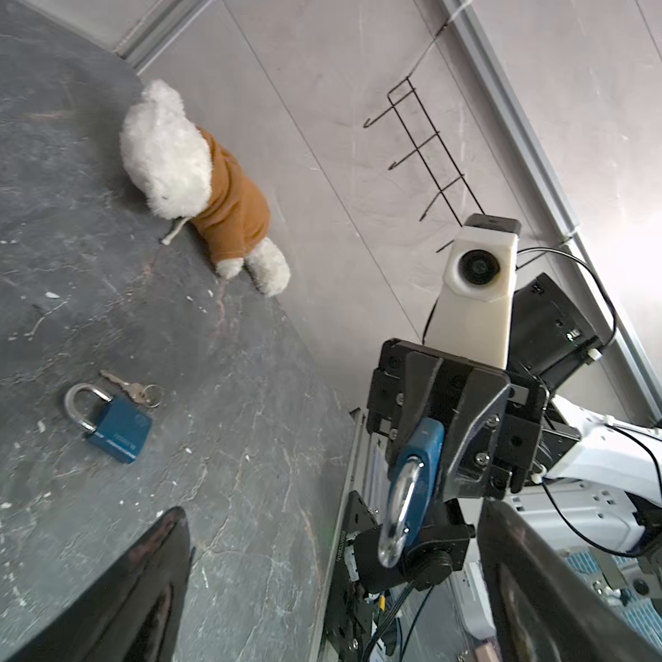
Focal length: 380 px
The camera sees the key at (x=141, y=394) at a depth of 0.318 metres.
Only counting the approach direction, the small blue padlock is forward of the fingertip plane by 0.152 metres.
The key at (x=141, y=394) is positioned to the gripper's left.
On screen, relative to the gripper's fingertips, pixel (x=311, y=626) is lower.
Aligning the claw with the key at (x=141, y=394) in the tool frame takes 0.165 metres to the left and 0.109 metres down.
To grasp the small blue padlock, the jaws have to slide left.
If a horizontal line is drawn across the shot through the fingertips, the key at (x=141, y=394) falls above it.
